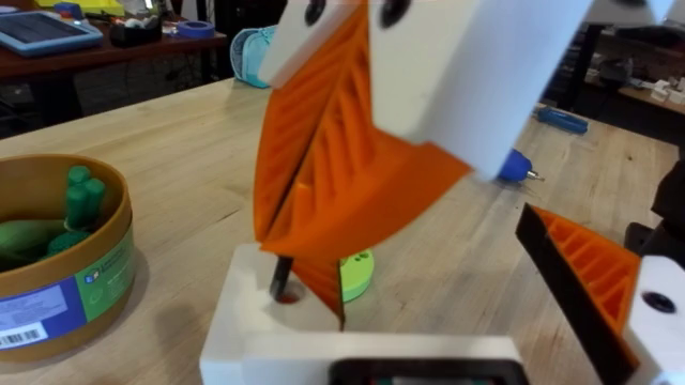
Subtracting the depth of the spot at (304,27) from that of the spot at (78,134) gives 392mm.
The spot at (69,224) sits 304mm from the camera.
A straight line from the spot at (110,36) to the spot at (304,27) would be 1259mm long.
